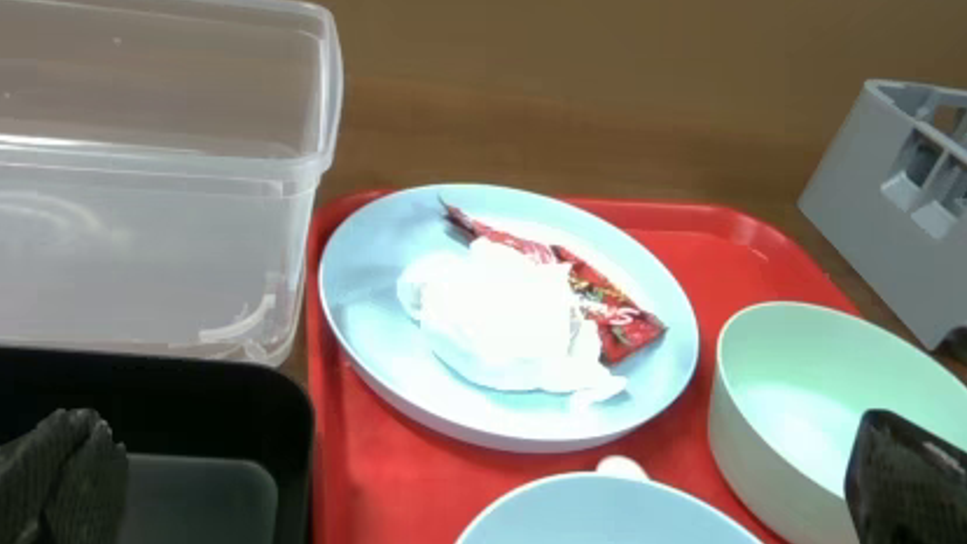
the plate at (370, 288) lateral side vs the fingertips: left
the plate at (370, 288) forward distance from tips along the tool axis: 24 cm
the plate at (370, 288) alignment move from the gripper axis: left: 6 cm, down: 14 cm
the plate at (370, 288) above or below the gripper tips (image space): above
